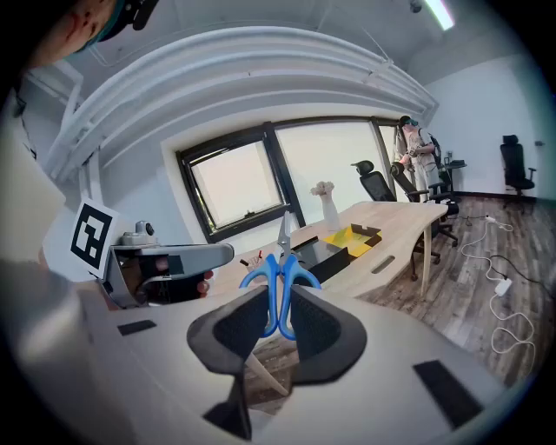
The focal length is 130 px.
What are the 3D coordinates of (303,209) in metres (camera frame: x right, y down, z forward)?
(0.266, -0.144, 1.463)

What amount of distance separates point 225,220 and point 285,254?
1424 mm

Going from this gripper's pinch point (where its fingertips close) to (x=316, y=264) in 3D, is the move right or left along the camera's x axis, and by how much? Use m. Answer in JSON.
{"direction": "right", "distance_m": 0.126}

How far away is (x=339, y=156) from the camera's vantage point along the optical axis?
4.895 feet

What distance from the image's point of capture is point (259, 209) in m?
1.489

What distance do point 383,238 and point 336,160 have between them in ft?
4.321

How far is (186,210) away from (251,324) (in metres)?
1.162

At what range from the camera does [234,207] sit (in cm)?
141.0

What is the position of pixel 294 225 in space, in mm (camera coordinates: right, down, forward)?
(154, 42, 1435)

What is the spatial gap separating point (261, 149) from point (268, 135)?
176 mm

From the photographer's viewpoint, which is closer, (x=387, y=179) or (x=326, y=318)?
(x=326, y=318)

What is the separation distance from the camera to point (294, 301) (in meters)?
0.095

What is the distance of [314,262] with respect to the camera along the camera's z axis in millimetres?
424

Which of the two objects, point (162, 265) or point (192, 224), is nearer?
point (162, 265)

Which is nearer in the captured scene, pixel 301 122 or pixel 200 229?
pixel 200 229

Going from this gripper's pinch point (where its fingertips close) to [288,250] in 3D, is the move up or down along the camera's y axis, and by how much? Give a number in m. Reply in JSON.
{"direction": "up", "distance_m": 0.022}

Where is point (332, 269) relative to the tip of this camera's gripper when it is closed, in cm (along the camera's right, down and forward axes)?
(19.2, 11.7, 32.5)

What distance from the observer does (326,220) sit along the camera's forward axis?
0.821 m

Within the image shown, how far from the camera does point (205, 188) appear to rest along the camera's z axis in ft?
4.161

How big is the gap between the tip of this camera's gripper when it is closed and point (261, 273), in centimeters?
1.4

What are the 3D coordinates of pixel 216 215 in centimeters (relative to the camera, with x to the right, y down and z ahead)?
(-70.4, -7.4, 137.3)

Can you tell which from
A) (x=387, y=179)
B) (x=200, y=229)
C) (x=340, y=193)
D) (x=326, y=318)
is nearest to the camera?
(x=326, y=318)

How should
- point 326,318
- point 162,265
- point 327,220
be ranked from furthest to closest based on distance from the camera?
1. point 327,220
2. point 162,265
3. point 326,318

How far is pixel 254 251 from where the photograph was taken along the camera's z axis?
93.8cm

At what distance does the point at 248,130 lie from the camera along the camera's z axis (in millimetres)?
1135

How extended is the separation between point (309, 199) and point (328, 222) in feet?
2.319

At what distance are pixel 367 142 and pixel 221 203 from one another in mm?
2187
